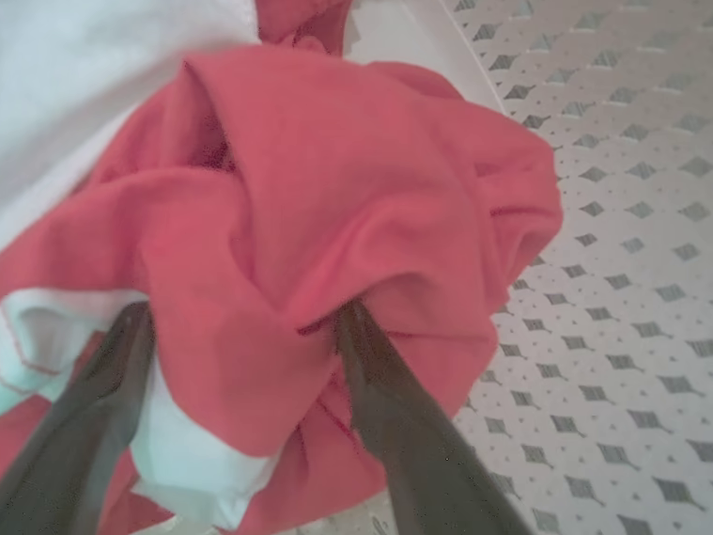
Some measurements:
Query: Compute the depth of pixel column 680, row 200 in camera coordinates. I need it in mm. Answer in a sentence.
Result: The photo places pixel column 680, row 200 at a depth of 137mm.
Query: What distance separates pixel column 665, row 304 from pixel column 601, row 205 (mm)? Answer in a sentence.
Result: From pixel column 665, row 304 to pixel column 601, row 205 it is 33mm.
Query: Estimate the true distance between pixel column 542, row 300 and pixel column 655, row 277. I need it in mm. Answer in a sentence.
Result: distance from pixel column 542, row 300 to pixel column 655, row 277 is roughly 36mm
Query: Can you tell how far pixel column 542, row 300 is from the camera (mm)? Answer in a sentence.
Result: The estimated depth of pixel column 542, row 300 from the camera is 179mm.
Query: How far would I have to move to get from pixel column 680, row 200 to pixel column 709, row 57 in a straight line (mm)? Answer in a sentence.
Result: Measured point to point, pixel column 680, row 200 and pixel column 709, row 57 are 38mm apart.
